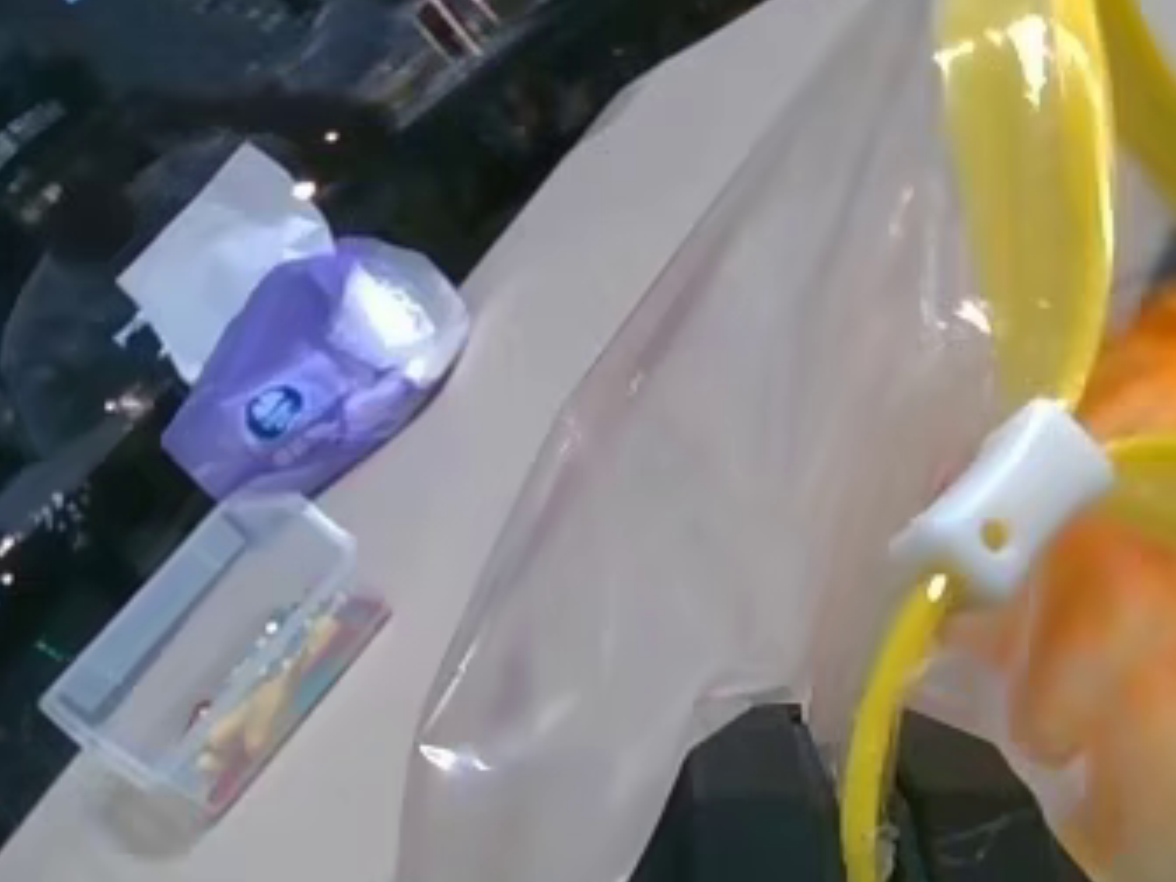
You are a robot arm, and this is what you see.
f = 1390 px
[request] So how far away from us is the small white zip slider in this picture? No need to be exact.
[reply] 8 centimeters
